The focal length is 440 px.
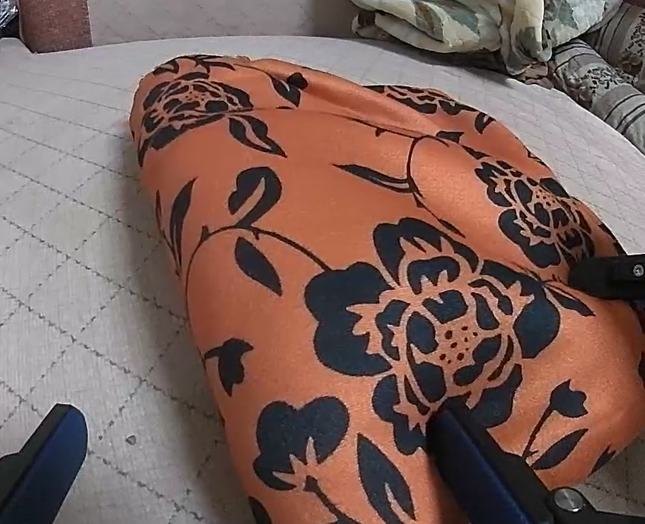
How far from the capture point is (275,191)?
0.122 metres

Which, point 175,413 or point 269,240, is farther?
point 175,413

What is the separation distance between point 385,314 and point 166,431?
8.2 centimetres

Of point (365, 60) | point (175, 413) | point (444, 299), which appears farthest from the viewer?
point (365, 60)

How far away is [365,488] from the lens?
83mm

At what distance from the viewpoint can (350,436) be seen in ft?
0.286

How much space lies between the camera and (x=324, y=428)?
0.087 metres

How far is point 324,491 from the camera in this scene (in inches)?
3.20

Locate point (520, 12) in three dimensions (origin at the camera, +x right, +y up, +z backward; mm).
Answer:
(254, 305, -431)

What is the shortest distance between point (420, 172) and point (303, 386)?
94mm

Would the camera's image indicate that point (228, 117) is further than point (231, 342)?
Yes

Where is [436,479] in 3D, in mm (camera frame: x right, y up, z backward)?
(28, -50, -91)

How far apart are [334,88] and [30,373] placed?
18.1cm

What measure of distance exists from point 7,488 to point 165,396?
77 millimetres

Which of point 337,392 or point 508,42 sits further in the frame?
point 508,42

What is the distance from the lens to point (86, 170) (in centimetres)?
22.5

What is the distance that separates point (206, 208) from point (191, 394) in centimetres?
6.5

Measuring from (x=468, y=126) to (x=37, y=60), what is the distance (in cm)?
44.6

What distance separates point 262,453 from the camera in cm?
8.7

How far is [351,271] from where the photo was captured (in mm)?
107

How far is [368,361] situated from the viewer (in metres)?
0.097

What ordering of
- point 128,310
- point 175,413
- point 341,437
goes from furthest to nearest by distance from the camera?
1. point 128,310
2. point 175,413
3. point 341,437

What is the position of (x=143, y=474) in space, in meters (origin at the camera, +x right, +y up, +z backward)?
(-0.053, -0.066, -0.114)
